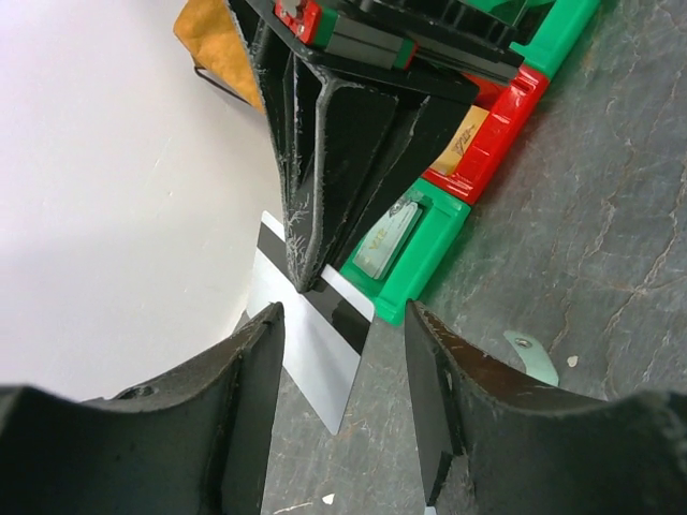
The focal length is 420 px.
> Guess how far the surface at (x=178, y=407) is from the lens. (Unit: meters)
Roughly 0.060 meters.
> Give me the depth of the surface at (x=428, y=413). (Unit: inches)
I'd estimate 4.4 inches.
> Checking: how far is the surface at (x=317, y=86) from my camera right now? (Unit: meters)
Roughly 0.122 meters.
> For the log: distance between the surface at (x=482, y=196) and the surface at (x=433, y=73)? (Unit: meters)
About 0.288 meters apart.
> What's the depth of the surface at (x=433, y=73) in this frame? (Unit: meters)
About 0.113 meters.
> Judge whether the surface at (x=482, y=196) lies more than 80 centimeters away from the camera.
No.
